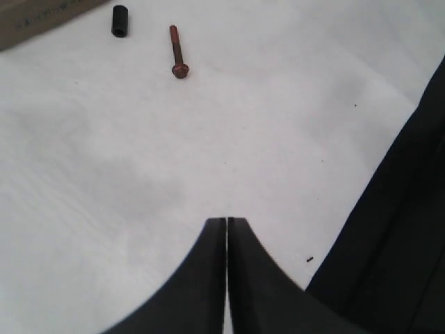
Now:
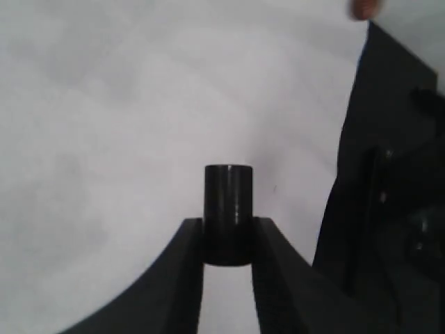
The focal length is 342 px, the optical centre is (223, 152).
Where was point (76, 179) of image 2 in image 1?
[200, 60]
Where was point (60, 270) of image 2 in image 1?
[183, 114]
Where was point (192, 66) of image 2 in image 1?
out of view
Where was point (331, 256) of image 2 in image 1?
[391, 165]
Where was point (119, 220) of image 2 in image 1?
[224, 93]
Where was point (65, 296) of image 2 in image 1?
[183, 129]
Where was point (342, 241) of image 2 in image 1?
[406, 157]
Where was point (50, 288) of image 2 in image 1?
[175, 122]
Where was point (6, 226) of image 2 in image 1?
[154, 78]
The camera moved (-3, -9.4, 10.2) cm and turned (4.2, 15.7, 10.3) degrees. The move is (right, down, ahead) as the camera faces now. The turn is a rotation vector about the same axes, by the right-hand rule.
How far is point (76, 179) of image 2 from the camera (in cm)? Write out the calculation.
In image 1: (200, 60)
Lens distortion: small
With the camera's turn undone = (200, 60) rotated by (-4.2, -15.7, -10.3) degrees = (88, 96)
Parallax in y = 96 - 179 = -83 px
Pixels from centre = 96 - 152 = -56 px
Depth = (focal length · move down - pixels from centre · move ahead) / parallax = (342 · (-9.4) - (-56) · 10.2) / (-83) = (-3214.8 - (-571.2)) / (-83) = -2643.6 / (-83) = 31.9 cm
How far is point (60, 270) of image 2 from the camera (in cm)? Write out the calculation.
In image 1: (183, 114)
Lens distortion: small
With the camera's turn undone = (183, 114) rotated by (-4.2, -15.7, -10.3) degrees = (79, 154)
Parallax in y = 154 - 270 = -116 px
Pixels from centre = 154 - 152 = 2 px
Depth = (focal length · move down - pixels from centre · move ahead) / parallax = (342 · (-9.4) - 2 · 10.2) / (-116) = (-3214.8 - 20.4) / (-116) = -3235.2 / (-116) = 27.9 cm
